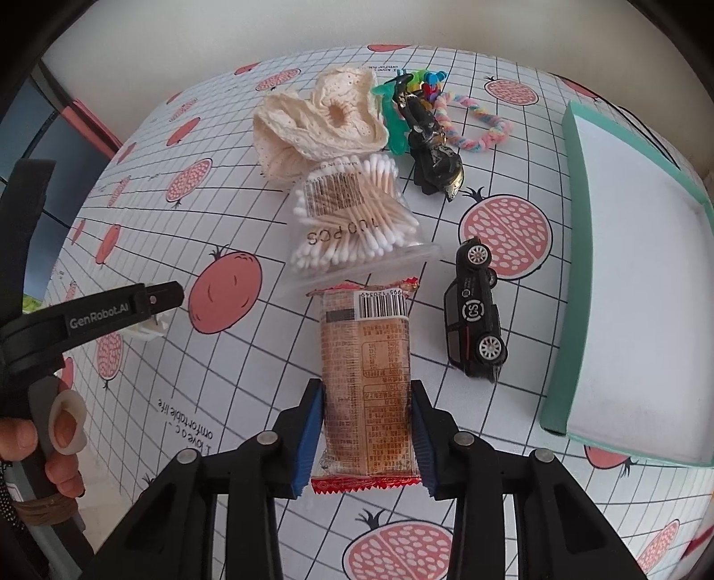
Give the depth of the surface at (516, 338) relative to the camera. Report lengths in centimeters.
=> Around 13.7cm.
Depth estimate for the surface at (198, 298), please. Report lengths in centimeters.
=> About 18.8cm from the camera.
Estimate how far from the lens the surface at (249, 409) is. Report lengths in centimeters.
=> 15.6cm, roughly.
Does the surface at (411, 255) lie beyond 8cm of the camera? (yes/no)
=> Yes
